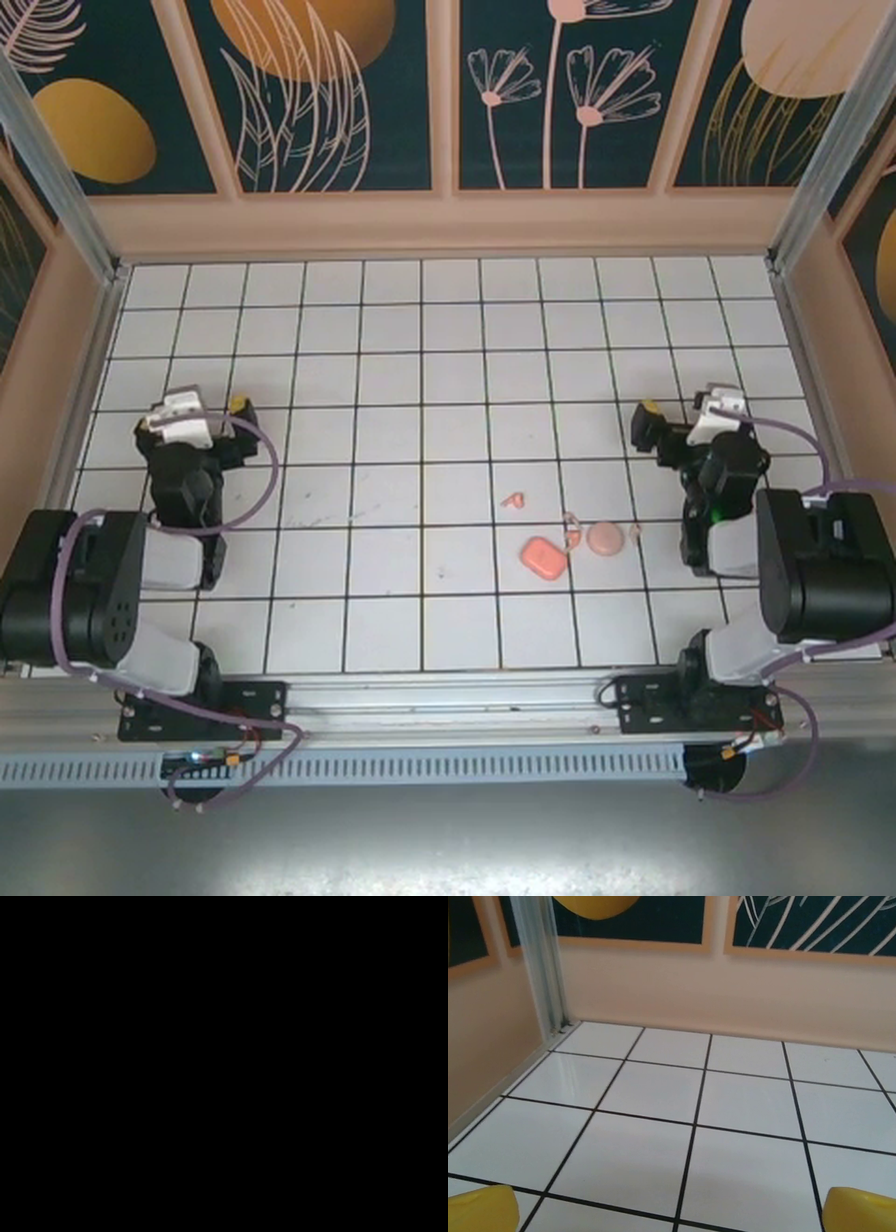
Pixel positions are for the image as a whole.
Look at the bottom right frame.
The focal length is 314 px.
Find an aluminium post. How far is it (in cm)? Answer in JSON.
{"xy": [545, 967], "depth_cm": 47.2}
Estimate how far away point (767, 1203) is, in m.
0.228
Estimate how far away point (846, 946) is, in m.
0.400
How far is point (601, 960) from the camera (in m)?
0.475
